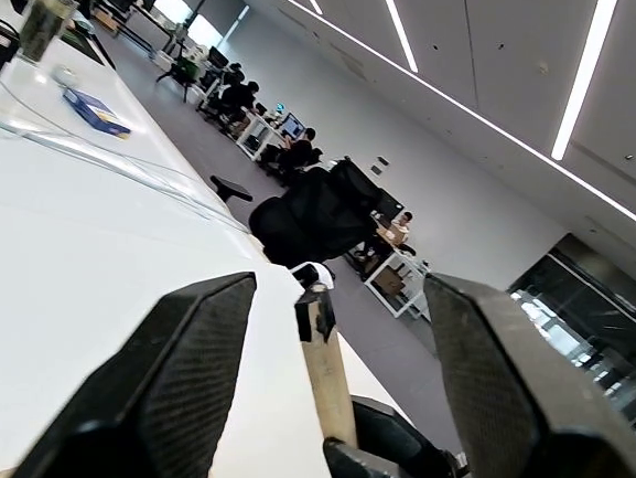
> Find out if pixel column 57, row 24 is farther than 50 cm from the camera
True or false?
true
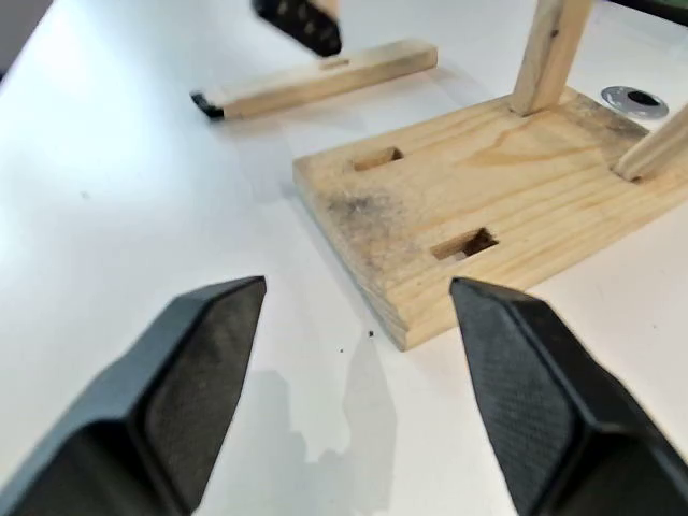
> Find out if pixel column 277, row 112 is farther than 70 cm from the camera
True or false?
false
